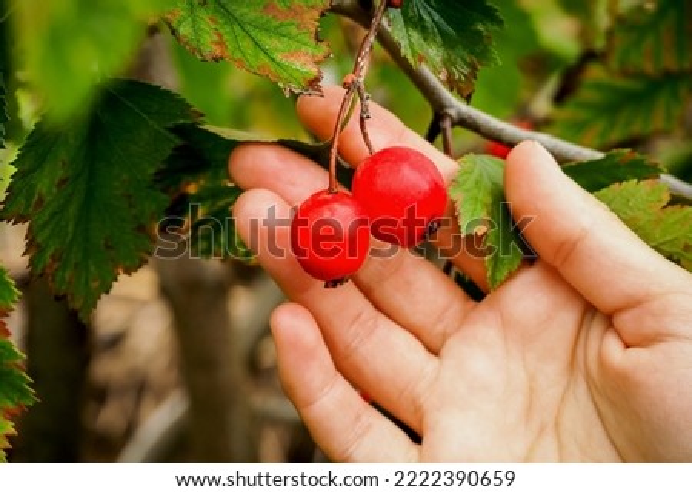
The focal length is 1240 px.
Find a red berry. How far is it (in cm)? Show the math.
Pixel: (400, 194)
Opposite edges: (382, 150), (422, 240)
Apparent size = √((422 - 382)² + (240 - 150)²) = 98 px
Real size ≈ 2.0 cm
Depth = focal length × real size / apparent size = 1240 × 2.0 / 98 = 25.3 cm
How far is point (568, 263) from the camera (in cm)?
29.4
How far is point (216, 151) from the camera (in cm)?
29.0
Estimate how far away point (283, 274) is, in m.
0.30
